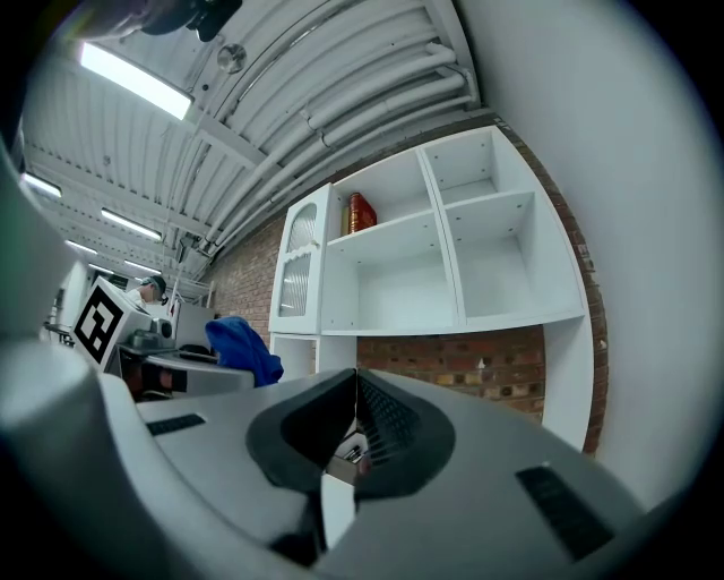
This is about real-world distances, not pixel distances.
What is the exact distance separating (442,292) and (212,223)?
3.56m

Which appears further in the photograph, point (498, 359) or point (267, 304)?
point (267, 304)

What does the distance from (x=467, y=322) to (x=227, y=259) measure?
3188 millimetres

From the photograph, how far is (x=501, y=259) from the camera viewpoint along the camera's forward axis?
1.659 ft

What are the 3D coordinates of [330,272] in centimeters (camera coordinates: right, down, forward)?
(-11.2, -5.6, 62.4)

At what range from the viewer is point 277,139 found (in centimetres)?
123.6

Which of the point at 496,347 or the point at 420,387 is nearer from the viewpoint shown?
the point at 420,387

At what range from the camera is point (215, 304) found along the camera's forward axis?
7.368ft

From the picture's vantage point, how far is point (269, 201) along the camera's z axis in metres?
1.51

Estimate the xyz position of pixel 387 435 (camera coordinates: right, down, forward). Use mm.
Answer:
(13, 73, 69)

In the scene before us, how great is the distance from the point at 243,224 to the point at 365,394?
7.795ft

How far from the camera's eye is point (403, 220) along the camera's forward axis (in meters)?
0.47

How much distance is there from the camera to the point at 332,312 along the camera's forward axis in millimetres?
600

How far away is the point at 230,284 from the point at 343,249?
218.0 centimetres

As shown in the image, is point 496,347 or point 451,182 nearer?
point 496,347

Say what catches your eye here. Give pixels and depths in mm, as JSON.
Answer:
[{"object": "cloth", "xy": [243, 346], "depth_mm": 143}]

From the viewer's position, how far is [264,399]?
5.6cm

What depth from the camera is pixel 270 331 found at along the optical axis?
2.153 feet
